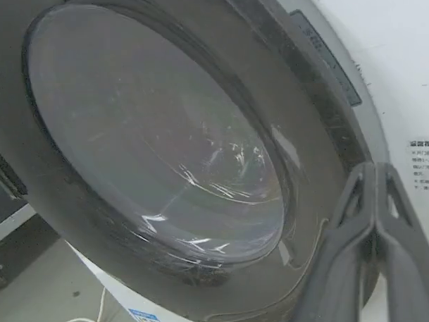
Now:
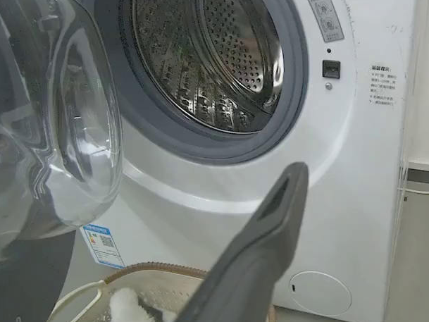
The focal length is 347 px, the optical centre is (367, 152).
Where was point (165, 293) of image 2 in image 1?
out of view
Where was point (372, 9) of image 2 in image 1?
[396, 61]
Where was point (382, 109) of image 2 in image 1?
out of view
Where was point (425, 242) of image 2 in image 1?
out of view
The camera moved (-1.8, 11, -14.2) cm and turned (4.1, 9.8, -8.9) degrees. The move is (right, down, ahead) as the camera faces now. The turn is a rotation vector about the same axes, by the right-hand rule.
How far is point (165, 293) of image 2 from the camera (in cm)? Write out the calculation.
In image 1: out of view, so can't triangulate
Depth by eye: about 56.9 cm
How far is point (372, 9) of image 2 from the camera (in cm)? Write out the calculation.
In image 1: (396, 61)
Lens distortion: small
Without the rotation = (396, 61) rotated by (-4.1, -9.8, 8.9) degrees = (348, 88)
Disparity in y = 88 - 9 = 79 px
Pixels from centre = 88 - 152 = -64 px
Depth = (focal length * move down - pixels from centre * move ahead) / disparity = (347 * 11 - (-64) * (-14.2)) / 79 = (3817 - 908.8) / 79 = 2908.2 / 79 = 36.8 cm
